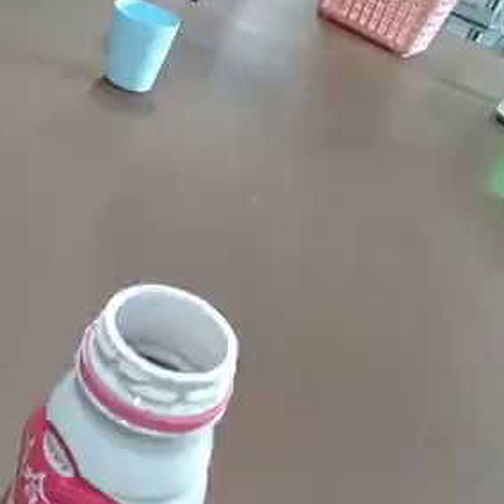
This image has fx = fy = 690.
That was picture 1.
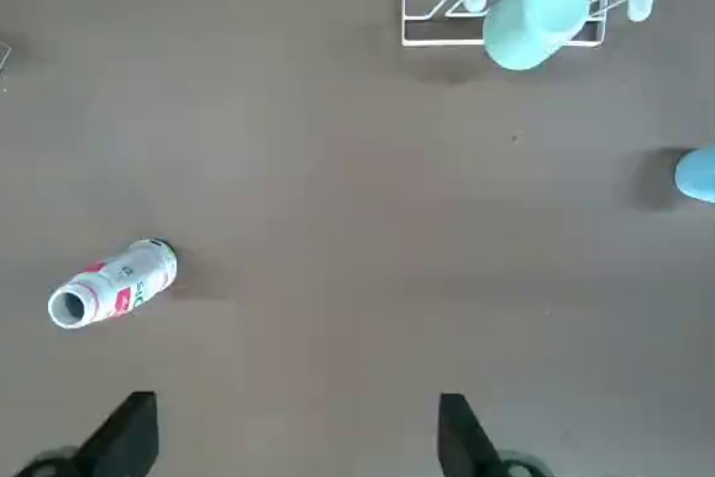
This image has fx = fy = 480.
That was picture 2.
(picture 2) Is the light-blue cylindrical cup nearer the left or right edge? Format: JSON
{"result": "right"}

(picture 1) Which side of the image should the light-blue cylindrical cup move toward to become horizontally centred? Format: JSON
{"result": "right"}

